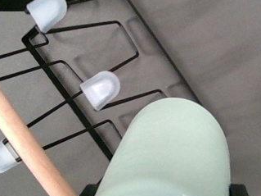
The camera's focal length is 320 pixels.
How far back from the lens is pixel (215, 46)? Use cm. 33.2
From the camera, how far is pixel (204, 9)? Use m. 0.327
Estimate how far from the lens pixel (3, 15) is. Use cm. 39.9
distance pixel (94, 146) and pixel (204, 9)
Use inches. 8.3
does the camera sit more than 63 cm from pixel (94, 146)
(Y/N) N
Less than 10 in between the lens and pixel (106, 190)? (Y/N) Y
